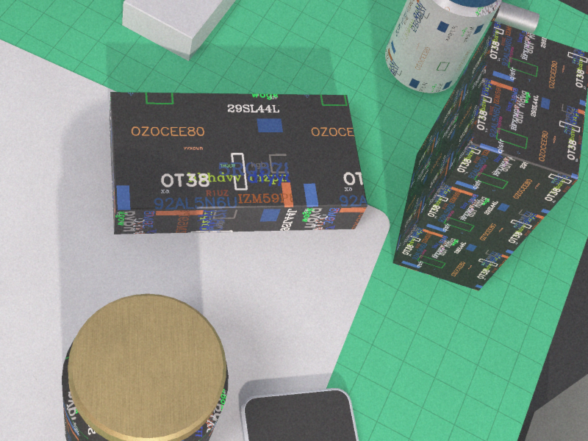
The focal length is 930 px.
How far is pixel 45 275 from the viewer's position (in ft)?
1.976

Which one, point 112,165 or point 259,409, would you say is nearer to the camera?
point 259,409

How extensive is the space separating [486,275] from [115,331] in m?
0.276

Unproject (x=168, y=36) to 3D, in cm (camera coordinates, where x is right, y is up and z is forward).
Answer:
(-9.4, 13.8, 69.6)

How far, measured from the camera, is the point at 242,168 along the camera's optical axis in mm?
628

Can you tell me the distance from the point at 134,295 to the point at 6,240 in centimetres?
15.7

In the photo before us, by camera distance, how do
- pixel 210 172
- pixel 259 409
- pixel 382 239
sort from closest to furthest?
pixel 259 409 < pixel 210 172 < pixel 382 239

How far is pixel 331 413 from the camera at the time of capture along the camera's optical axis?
1.926 ft

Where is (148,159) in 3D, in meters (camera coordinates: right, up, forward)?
(-0.096, 0.041, 0.618)

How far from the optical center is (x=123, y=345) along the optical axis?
479mm

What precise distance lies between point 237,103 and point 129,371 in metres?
0.244

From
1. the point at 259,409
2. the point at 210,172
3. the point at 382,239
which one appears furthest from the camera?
the point at 382,239

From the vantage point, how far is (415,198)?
649 mm

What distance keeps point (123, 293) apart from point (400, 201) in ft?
0.705

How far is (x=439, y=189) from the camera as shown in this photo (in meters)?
0.574

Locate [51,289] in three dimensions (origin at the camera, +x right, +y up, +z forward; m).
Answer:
(-0.156, -0.045, 0.599)

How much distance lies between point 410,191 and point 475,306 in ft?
0.315

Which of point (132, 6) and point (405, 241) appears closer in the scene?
point (405, 241)

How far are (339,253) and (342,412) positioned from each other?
0.117 metres

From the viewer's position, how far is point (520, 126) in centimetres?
53.7

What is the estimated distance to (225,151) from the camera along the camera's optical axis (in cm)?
63.2

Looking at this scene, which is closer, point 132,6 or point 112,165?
point 112,165

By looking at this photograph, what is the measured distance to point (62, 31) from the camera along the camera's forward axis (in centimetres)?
69.9
